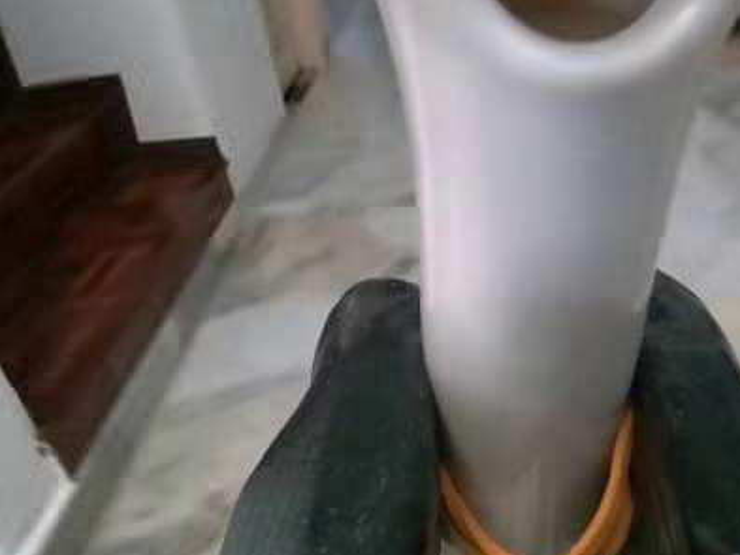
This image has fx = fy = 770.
Query: How far would I have to move to get from the surface at [633, 286] to the surface at [48, 439] in a straight line? I need it in metres.
Result: The distance separating the surface at [633, 286] and the surface at [48, 439] is roughly 1.125 metres.
Query: Which is closer to the camera if you compare the surface at [637, 315] and the surface at [48, 439]?
Result: Depth-wise, of the surface at [637, 315] and the surface at [48, 439], the nearer is the surface at [637, 315].
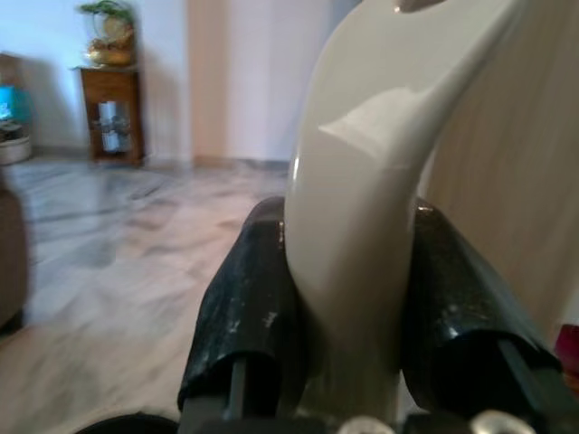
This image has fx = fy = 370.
Query: How far would I have to move to get from the surface at [482, 131] to the surface at [223, 392] in a straight line? I need it in metres.
Result: The distance separating the surface at [482, 131] and the surface at [223, 392] is roughly 0.882 metres.
Query: Which is closer to the camera if you compare the surface at [52, 409] and the surface at [385, 353]?
Result: Depth-wise, of the surface at [52, 409] and the surface at [385, 353], the nearer is the surface at [385, 353].
